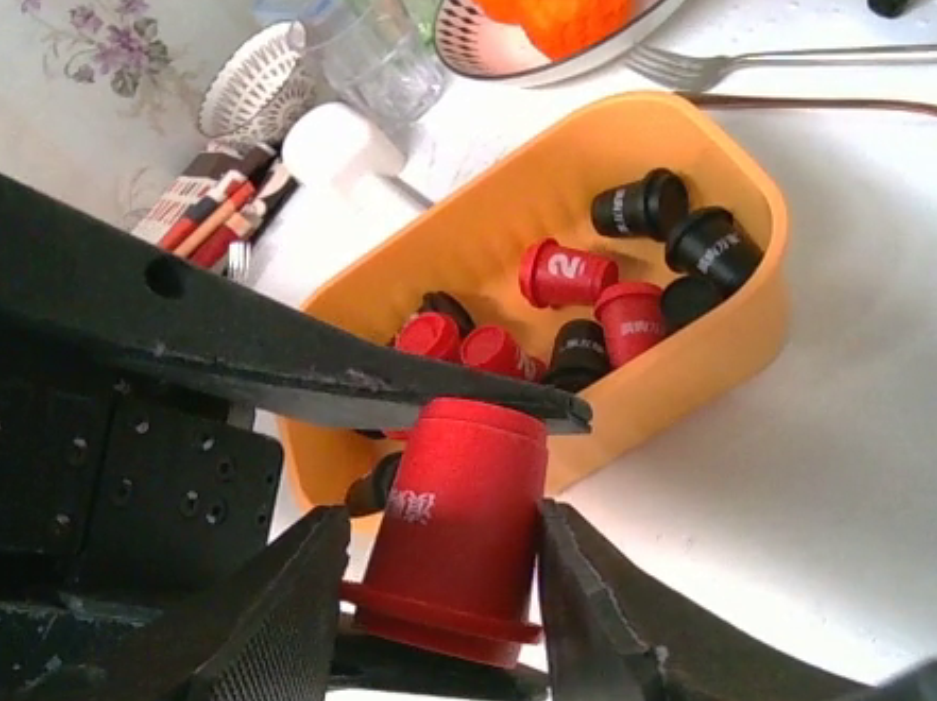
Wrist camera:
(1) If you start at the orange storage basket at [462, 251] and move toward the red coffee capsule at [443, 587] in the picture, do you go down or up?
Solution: Down.
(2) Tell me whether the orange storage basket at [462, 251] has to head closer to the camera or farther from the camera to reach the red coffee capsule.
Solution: Closer.
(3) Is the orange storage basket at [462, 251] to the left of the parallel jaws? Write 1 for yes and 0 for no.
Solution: 0
